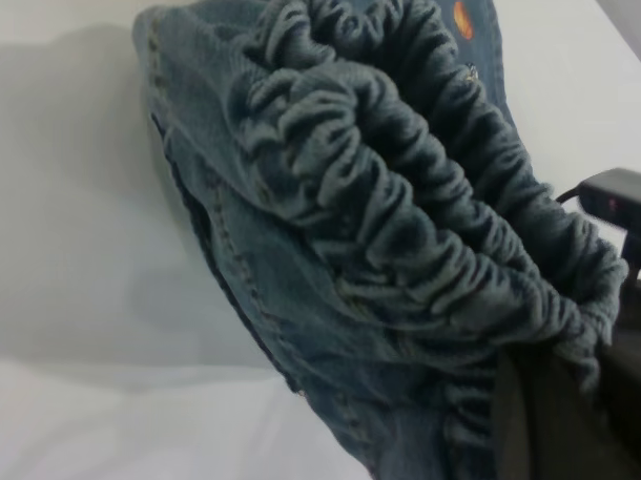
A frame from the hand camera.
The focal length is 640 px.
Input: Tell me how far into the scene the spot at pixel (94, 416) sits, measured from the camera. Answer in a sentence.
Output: From the lens, the spot at pixel (94, 416) is about 30.8 cm away.
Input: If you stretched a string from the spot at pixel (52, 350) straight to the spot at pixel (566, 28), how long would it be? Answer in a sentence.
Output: Measured point to point, the spot at pixel (52, 350) and the spot at pixel (566, 28) are 55.0 cm apart.
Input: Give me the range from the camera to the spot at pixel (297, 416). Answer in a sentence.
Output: From the lens, the spot at pixel (297, 416) is about 39.8 cm away.
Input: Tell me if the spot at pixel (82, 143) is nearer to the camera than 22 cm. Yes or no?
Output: no
